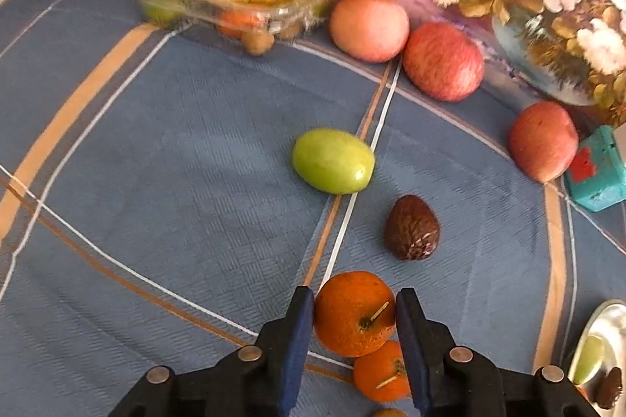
<question>The dark wrinkled fruit at (x=411, y=225) — depth? Give it in centimeters. Leave out the unit.</question>
<answer>18.0</answer>
<question>How wide should I open the fingers to get around the green fruit at (x=330, y=160)? Give it in centimeters. Leave out the unit.</question>
<answer>4.9</answer>
<question>I'd like to know the width of the dark wrinkled fruit at (x=411, y=225). Give it in centimeters. Leave out the unit.</question>
<answer>3.4</answer>
<question>Do you think the green fruit at (x=330, y=160) or the orange at (x=355, y=315) is closer to the camera?</question>
<answer>orange</answer>
